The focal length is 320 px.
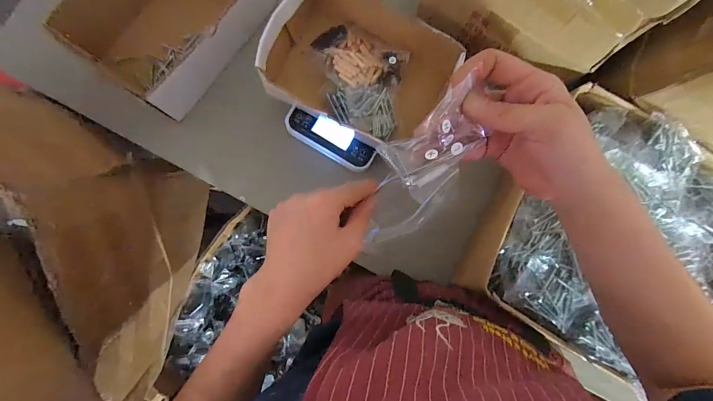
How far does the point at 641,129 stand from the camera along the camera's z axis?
394 millimetres

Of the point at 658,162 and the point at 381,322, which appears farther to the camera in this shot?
the point at 658,162

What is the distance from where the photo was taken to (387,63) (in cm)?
45.4

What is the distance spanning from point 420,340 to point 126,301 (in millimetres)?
352

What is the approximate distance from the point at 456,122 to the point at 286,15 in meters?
0.296

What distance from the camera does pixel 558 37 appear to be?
0.383 m

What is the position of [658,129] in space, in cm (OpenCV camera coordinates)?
(36.9, -8.8, 38.9)

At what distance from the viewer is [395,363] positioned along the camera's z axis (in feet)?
0.730

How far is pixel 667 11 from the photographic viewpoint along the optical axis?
0.301m

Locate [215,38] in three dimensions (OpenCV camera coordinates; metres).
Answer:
(-0.189, -0.219, 0.431)

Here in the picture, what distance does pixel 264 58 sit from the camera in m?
0.411

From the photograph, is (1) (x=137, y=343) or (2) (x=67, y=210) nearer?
(2) (x=67, y=210)

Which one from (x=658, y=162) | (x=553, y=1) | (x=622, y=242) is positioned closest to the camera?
(x=622, y=242)

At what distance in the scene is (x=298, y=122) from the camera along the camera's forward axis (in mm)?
479

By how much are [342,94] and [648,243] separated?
1.206ft

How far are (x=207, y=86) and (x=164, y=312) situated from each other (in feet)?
1.136

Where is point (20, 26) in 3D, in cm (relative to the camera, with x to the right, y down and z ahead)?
(-51.7, -26.9, 49.5)

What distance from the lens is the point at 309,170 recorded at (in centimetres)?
51.5

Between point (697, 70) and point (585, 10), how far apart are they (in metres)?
0.131

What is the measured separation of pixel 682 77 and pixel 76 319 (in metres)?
0.680

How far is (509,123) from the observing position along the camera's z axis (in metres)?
0.239

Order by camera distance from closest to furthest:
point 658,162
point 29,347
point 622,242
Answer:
point 622,242 < point 29,347 < point 658,162

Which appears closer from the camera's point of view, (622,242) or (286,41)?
(622,242)
